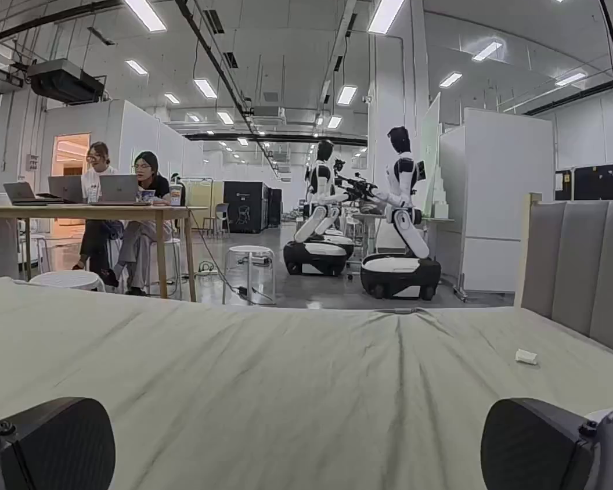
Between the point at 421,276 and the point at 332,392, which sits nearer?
the point at 332,392

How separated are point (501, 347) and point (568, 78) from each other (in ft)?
29.144

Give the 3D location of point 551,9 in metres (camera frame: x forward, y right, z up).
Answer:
(4.081, 4.743, 4.472)

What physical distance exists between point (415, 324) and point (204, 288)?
98.81 inches

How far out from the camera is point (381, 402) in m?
0.457

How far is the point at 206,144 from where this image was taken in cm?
856.1

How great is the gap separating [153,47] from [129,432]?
29.477 feet

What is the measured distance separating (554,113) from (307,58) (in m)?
6.444

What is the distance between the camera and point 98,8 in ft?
10.784

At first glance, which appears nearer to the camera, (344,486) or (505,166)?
(344,486)

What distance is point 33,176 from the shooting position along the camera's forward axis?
5691 mm

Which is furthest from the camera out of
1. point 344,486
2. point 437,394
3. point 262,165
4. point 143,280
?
point 262,165

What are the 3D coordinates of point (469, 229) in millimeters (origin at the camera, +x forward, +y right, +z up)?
(2781, 1490, 135)

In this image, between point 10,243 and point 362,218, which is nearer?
point 10,243

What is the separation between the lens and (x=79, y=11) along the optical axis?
10.576ft

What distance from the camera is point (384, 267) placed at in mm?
2781

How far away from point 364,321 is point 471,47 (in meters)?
7.604

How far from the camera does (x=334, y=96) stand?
8.194 meters

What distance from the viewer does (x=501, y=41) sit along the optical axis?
570.7cm

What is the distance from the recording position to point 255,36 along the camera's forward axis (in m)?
6.775

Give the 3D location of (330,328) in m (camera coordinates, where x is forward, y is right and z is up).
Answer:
(0.772, 0.058, -0.200)

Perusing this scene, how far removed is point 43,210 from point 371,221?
127.77 inches

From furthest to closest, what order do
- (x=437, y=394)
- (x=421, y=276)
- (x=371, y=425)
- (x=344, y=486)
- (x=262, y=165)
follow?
1. (x=262, y=165)
2. (x=421, y=276)
3. (x=437, y=394)
4. (x=371, y=425)
5. (x=344, y=486)
